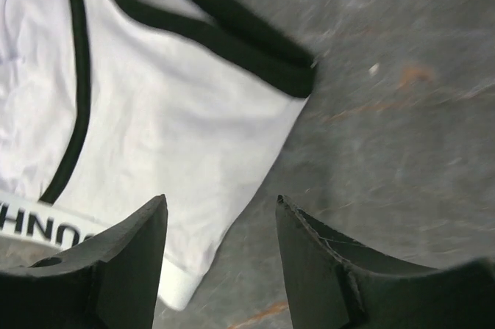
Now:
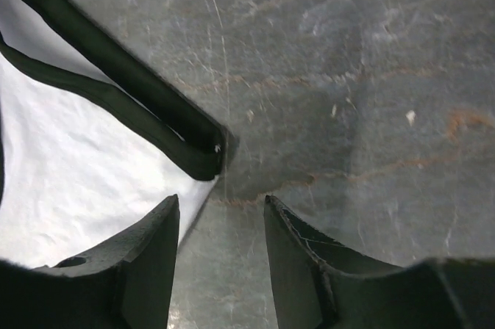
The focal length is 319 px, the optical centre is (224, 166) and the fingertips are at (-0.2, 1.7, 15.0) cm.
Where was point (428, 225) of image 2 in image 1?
[383, 160]
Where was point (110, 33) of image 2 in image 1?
out of view
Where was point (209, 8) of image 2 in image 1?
out of view
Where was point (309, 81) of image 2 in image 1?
[296, 36]
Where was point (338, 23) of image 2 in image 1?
out of view
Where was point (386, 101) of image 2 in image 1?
[356, 56]
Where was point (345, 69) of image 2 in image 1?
[325, 29]
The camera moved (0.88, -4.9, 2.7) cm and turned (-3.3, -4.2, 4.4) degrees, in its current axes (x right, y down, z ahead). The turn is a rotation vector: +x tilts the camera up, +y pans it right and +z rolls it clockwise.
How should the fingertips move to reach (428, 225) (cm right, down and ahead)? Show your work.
In image 1: (383, 160)
Lens distortion: small
Without the rotation = (383, 160) rotated by (3.3, 4.2, -4.4) degrees = (412, 127)
Shift in y = 127 − 225 = -98 px
Pixels from centre = 127 − 166 = -39 px
Depth = (focal length × move down − pixels from centre × move ahead) ÷ shift = (319 × (-4.9) − (-39) × 2.7) ÷ (-98) = (-1563.1 − (-105.3)) ÷ (-98) = -1457.8 ÷ (-98) = 14.9 cm
Right of the camera = (x − centre x) × depth ÷ focal length = (428 − 224) × 14.9 ÷ 319 = 9.5 cm
Down from the camera = (y − centre y) × depth ÷ focal length = (225 − 166) × 14.9 ÷ 319 = 2.8 cm
Offset = (right, down, depth) − fingertips = (9.5, 2.8, 14.9) − (-0.2, 1.7, 15.0) = (9.7, 1.1, -0.1) cm
Between the fingers? no
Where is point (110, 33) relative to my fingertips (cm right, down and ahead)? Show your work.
In image 1: out of view, so can't triangulate
Depth by eye ≈ 16.6 cm
Right of the camera = (x − centre x) × depth ÷ focal length = (110 − 224) × 16.6 ÷ 319 = -5.9 cm
Down from the camera = (y − centre y) × depth ÷ focal length = (33 − 166) × 16.6 ÷ 319 = -6.9 cm
Offset = (right, down, depth) − fingertips = (-5.9, -6.9, 16.6) − (-0.2, 1.7, 15.0) = (-5.7, -8.6, 1.6) cm
Between the fingers? no
